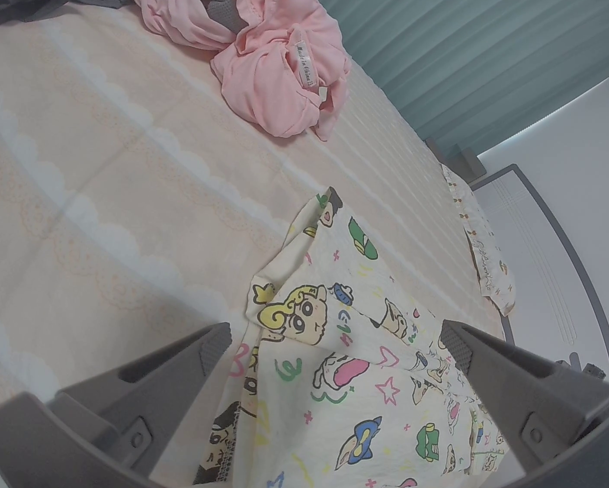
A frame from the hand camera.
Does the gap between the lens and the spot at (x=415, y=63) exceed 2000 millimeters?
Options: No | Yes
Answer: No
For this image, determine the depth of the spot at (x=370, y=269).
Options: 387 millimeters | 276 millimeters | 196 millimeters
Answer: 196 millimeters
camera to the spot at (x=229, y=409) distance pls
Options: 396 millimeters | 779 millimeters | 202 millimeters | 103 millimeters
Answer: 103 millimeters
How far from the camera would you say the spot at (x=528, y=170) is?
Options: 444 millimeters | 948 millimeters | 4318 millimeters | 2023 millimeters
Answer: 948 millimeters
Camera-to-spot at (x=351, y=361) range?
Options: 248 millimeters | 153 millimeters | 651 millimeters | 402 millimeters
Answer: 153 millimeters
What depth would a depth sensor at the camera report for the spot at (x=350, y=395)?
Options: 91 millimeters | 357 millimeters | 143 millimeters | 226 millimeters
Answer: 143 millimeters
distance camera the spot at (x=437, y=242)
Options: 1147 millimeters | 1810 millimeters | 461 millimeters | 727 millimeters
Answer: 461 millimeters
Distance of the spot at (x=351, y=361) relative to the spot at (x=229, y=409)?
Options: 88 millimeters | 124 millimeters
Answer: 88 millimeters
